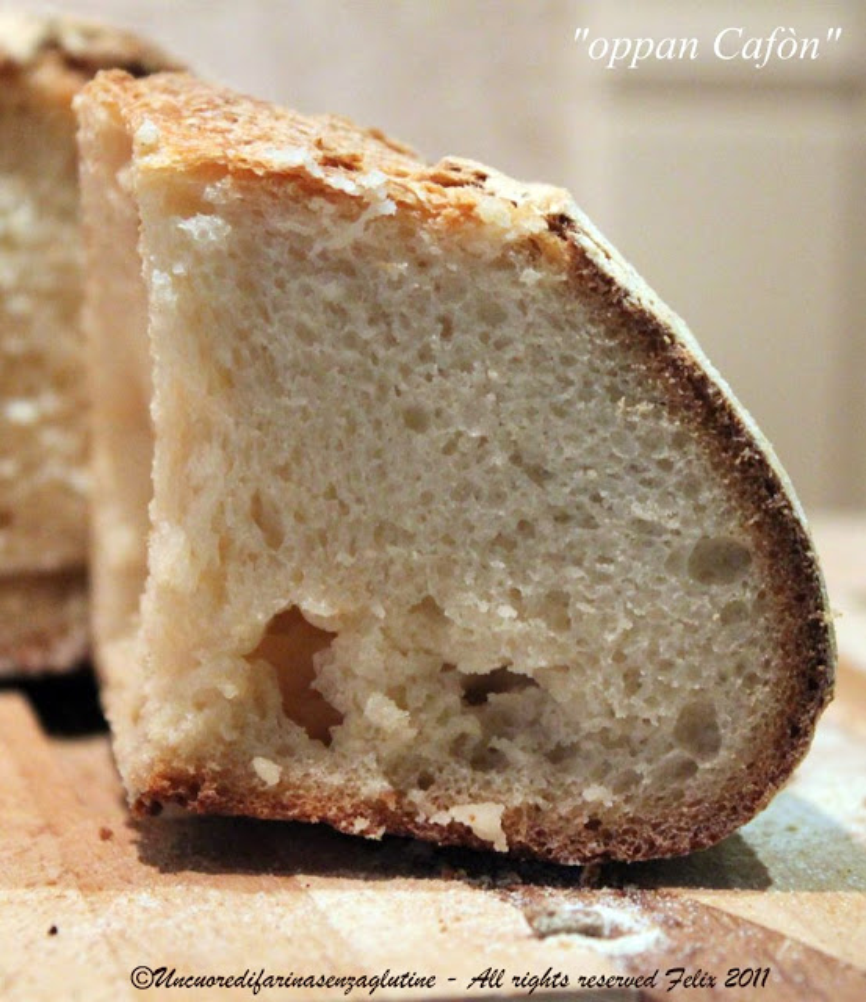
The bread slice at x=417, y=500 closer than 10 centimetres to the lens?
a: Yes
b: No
b
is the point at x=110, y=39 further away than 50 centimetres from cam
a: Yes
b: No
b
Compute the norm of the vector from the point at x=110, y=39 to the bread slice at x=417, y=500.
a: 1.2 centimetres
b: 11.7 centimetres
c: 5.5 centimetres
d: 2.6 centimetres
b
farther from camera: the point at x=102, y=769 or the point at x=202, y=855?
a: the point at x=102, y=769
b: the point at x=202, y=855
a
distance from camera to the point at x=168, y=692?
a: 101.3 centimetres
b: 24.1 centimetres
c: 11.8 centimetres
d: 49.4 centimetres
b
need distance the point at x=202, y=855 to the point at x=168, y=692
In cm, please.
2.3 centimetres
